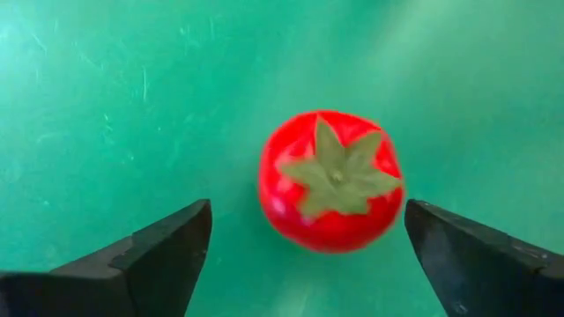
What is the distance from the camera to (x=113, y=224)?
15.5 cm

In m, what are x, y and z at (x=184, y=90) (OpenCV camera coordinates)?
(-0.063, -0.045, 0.180)

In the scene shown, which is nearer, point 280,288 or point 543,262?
point 543,262

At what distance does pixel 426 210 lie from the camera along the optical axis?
94 mm

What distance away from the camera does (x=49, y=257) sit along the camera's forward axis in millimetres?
146

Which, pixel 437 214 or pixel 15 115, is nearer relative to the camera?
pixel 437 214

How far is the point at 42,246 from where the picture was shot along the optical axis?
147 millimetres

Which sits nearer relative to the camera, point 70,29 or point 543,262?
point 543,262

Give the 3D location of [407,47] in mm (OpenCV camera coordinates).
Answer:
(93, -86, 215)

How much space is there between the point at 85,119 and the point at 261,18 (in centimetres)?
13.1

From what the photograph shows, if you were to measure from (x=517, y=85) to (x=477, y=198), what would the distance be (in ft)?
0.341

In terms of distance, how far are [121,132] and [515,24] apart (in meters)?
0.314

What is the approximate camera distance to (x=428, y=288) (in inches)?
6.79

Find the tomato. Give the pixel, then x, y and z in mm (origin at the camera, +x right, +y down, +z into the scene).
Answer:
(330, 180), at (19, 8, 116)

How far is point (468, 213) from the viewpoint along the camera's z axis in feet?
0.619

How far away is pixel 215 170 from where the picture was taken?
171mm

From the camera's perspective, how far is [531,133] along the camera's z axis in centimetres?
21.3

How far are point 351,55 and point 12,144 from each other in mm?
216
